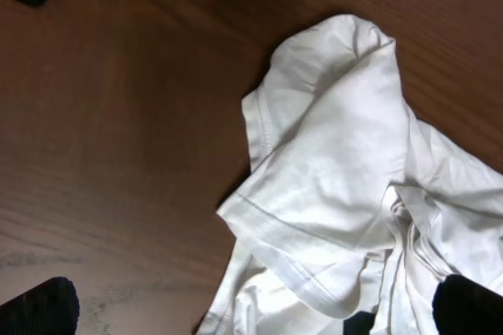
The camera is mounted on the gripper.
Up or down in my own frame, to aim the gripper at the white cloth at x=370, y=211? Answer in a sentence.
In the tool frame, the vertical direction toward the white cloth at x=370, y=211 is down.

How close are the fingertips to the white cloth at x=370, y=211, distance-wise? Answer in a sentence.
The distance separating the white cloth at x=370, y=211 from the fingertips is 240 mm.

